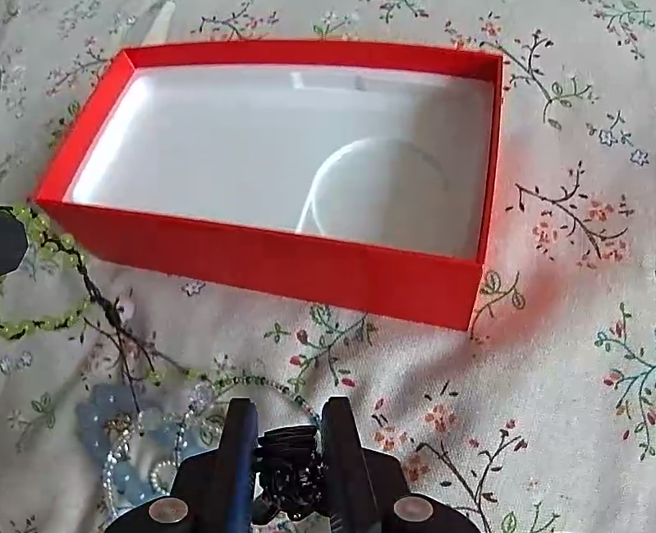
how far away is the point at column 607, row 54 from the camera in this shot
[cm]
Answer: about 22.4 centimeters
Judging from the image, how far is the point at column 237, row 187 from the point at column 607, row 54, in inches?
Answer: about 8.1 inches
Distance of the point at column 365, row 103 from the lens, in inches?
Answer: about 7.8 inches
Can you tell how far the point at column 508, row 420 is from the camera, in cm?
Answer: about 16.8 centimeters
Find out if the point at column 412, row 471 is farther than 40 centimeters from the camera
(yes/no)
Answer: no
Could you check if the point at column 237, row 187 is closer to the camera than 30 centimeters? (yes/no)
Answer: yes
